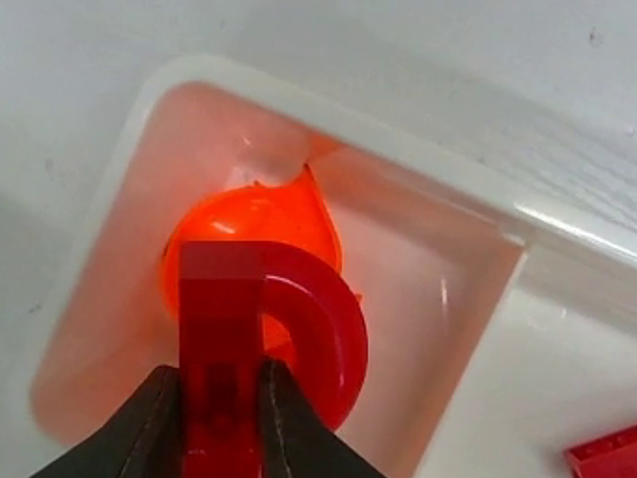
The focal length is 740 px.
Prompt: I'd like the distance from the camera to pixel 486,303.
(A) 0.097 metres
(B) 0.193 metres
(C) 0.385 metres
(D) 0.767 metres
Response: B

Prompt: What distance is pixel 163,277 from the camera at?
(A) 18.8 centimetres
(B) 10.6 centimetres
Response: A

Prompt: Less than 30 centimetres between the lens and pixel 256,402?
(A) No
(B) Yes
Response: B

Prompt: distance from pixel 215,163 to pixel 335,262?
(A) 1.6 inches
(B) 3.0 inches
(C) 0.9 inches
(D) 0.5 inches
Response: A

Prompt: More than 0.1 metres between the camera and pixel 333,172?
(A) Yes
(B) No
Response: A

